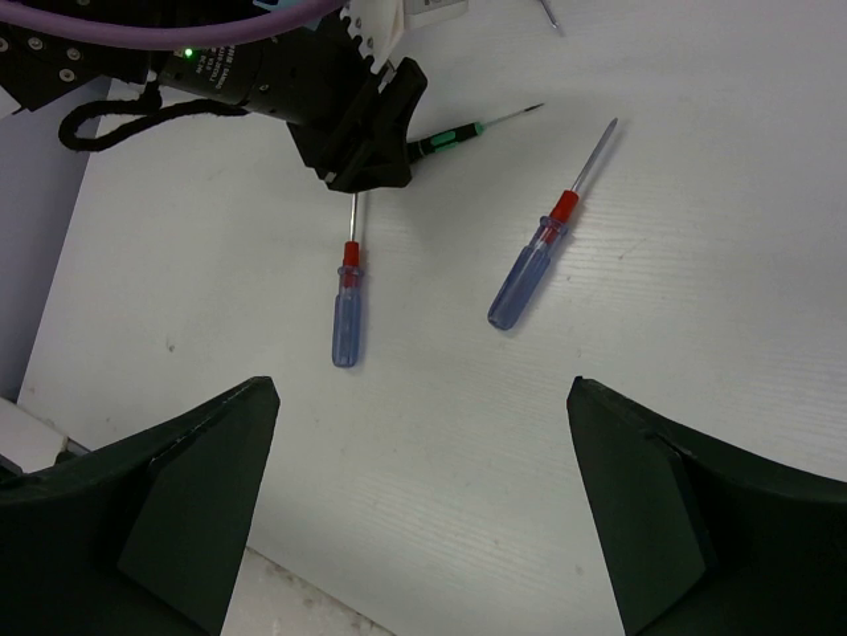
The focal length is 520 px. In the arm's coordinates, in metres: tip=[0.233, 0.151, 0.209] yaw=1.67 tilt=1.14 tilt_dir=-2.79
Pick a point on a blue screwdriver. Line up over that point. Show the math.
Blue screwdriver: pixel (348, 301)
Where the gripper would land: (584, 412)
Offset right in the picture ≈ -0.175 m
Offset up in the picture ≈ 0.092 m
Picture right, in the arm's axes = (cos(yaw), sin(yaw)) = (cos(1.67), sin(1.67)) = (-0.099, 0.995)
Picture up, in the arm's axes = (-sin(yaw), cos(yaw)) = (-0.995, -0.099)
Move = offset right × picture right + offset up × picture up = -0.175 × (-0.099, 0.995) + 0.092 × (-0.995, -0.099) = (-0.074, -0.183) m
Goal = tip + move = (0.233, 0.151) + (-0.074, -0.183) = (0.159, -0.032) m
Length of the move = √((-0.074)² + (-0.183)²) = 0.197 m
Lined up to begin with (within 0.02 m)? 0.197 ≥ 0.02, so no
